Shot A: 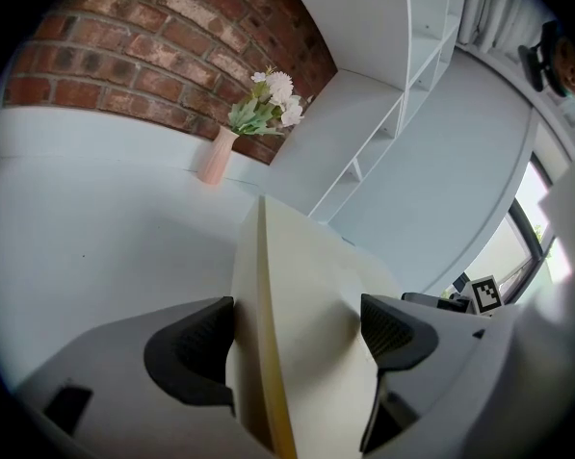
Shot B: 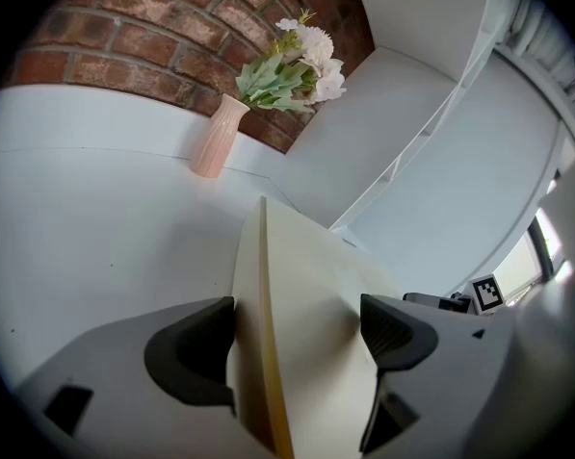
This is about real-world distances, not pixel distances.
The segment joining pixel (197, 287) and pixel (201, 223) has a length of 81mm.
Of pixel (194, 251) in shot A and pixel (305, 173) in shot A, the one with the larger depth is pixel (305, 173) in shot A.
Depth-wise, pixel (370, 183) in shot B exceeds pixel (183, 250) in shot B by 131mm.
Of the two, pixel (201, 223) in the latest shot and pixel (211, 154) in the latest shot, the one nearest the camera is pixel (201, 223) in the latest shot.
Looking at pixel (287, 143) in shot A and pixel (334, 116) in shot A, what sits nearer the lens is pixel (334, 116) in shot A.
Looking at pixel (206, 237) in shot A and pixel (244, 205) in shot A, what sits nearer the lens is pixel (206, 237) in shot A.
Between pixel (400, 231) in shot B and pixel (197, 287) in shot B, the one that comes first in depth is pixel (197, 287) in shot B.
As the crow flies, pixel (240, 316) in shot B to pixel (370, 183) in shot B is 309mm.
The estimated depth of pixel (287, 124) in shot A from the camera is 282mm.
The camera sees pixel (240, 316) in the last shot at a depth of 81mm.
